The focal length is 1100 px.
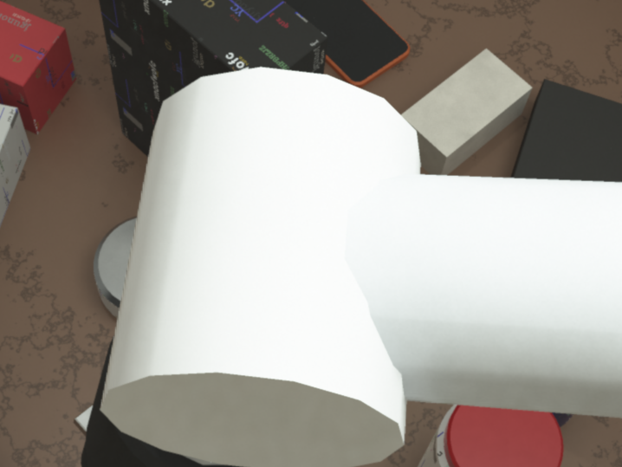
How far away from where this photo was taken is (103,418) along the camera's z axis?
0.34m

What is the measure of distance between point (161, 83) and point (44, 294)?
196mm

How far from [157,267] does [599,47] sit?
809 mm

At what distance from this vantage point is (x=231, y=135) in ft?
0.88

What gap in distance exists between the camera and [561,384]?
0.832 ft

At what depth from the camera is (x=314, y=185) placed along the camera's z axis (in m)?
0.26

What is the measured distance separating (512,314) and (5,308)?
0.66m

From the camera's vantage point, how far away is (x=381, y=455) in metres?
0.28

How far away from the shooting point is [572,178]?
88.7 cm

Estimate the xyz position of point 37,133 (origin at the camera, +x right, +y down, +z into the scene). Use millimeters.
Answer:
(-227, -83, 916)

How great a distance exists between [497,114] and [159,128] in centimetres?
65.0

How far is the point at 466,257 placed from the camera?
0.25 metres

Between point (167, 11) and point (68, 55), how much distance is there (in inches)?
9.28

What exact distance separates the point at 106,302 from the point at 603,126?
16.83 inches

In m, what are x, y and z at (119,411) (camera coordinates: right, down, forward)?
(-0.047, 0.044, 0.269)

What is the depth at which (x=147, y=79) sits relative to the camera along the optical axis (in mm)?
798

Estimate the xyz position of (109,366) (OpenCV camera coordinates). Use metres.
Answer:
(-0.049, 0.033, 0.270)

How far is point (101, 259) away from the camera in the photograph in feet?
2.72
